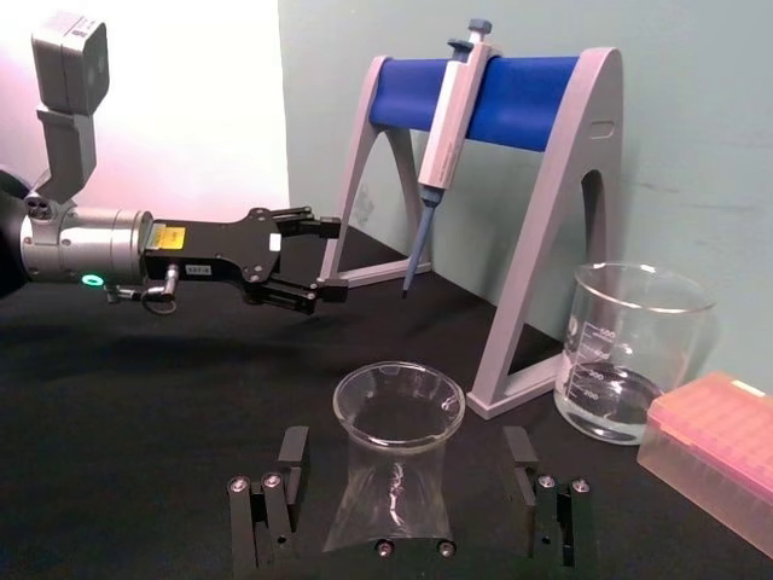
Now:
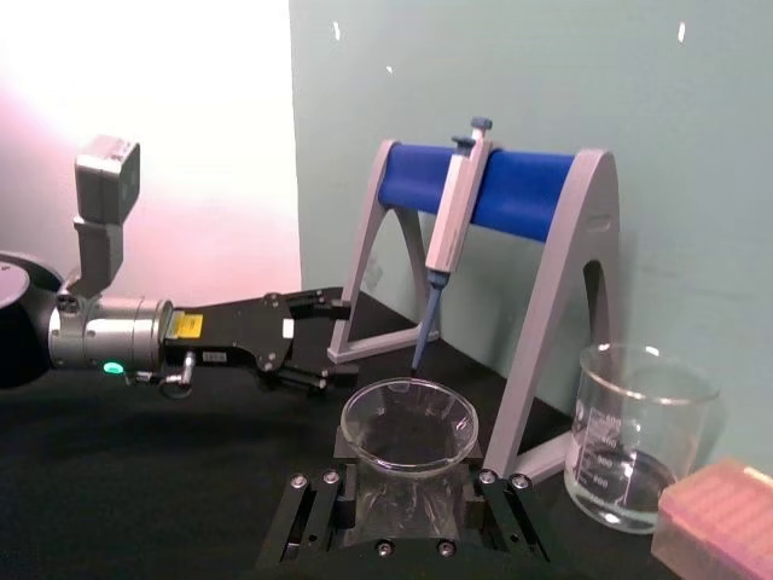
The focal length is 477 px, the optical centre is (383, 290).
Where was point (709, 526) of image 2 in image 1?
[696, 432]
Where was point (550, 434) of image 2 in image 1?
[541, 356]
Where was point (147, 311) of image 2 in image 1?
[125, 220]
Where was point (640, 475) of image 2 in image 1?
[629, 392]
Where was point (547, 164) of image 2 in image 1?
[549, 68]
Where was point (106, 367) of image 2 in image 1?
[85, 279]
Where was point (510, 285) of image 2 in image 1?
[504, 211]
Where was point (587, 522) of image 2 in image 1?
[576, 435]
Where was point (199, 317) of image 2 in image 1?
[182, 229]
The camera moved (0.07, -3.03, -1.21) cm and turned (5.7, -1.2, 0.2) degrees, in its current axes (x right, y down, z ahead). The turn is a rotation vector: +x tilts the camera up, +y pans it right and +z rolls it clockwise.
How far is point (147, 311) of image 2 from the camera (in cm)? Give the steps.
Same point in image 1: (125, 220)
Lens distortion: small
Without the rotation = (125, 220) rotated by (-5.7, 1.2, -0.2) degrees = (140, 269)
Shift in y = 269 - 311 = -42 px
Pixels from centre = 269 - 290 = -21 px
Depth = (focal length * move down - pixels from centre * move ahead) / shift = (477 * (-3.03) - (-21) * (-1.21)) / (-42) = (-1445.31 - 25.41) / (-42) = -1470.72 / (-42) = 35.0 cm
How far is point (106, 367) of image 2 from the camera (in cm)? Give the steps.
Same point in image 1: (85, 279)
Lens distortion: small
Without the rotation = (85, 279) rotated by (-5.7, 1.2, -0.2) degrees = (98, 327)
Shift in y = 327 - 367 = -40 px
Pixels from centre = 327 - 290 = 37 px
Depth = (focal length * move down - pixels from centre * move ahead) / shift = (477 * (-3.03) - 37 * (-1.21)) / (-40) = (-1445.31 - (-44.77)) / (-40) = -1400.54 / (-40) = 35.0 cm
